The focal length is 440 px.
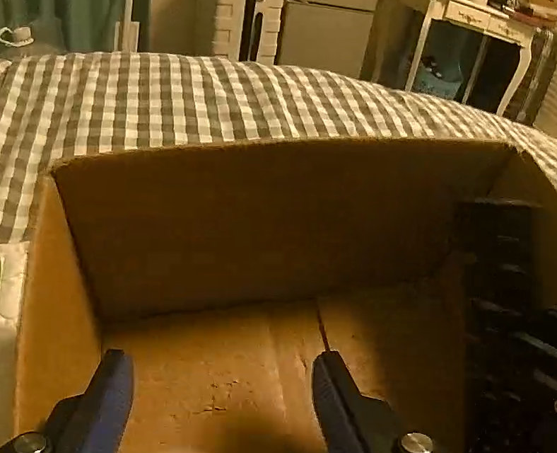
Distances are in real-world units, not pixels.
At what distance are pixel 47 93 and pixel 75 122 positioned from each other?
55 mm

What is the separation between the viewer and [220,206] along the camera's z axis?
0.557 feet

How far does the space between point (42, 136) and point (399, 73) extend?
2030mm

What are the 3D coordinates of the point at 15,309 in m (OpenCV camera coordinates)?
(-0.138, 0.043, 0.197)

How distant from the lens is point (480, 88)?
2.30m

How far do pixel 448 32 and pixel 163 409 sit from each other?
2.39 meters

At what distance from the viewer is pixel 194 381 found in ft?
0.65

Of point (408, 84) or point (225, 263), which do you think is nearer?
point (225, 263)

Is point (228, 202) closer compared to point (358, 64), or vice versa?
point (228, 202)

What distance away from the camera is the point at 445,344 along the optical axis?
23.8 centimetres

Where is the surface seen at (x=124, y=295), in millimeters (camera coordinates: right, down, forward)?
(-72, 32, 194)

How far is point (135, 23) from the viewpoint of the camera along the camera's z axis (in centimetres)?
179.9

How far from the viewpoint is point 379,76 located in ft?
7.12

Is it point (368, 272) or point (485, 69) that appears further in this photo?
point (485, 69)

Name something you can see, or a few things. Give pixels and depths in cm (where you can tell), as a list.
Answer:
- open cardboard box (258, 219): 18.2 cm
- black remote control (495, 303)

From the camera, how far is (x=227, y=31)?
5.179 ft

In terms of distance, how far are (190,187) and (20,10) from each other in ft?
6.97

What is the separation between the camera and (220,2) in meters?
1.49
